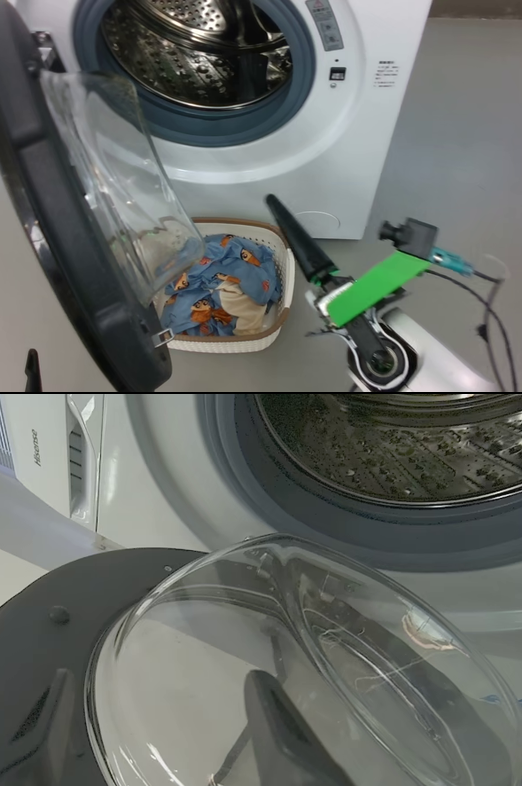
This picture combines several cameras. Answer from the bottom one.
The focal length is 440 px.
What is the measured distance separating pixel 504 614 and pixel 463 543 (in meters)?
0.087

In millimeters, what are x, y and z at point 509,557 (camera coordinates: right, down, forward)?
(196, -25, 418)

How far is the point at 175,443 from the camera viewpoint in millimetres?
386

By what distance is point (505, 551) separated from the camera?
1.362 feet

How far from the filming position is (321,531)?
43.7cm

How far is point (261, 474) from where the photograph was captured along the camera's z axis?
419mm

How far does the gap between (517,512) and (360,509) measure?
119 mm

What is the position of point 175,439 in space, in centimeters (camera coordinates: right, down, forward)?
(-7.3, -13.0, 38.3)

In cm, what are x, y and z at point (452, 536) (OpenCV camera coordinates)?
(16.1, -4.6, 43.8)

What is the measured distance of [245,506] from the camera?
17.18 inches

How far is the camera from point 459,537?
43.5cm

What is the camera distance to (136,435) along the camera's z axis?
37.5 cm

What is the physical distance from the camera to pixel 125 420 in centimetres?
36.0

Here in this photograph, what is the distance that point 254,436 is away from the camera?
408 mm
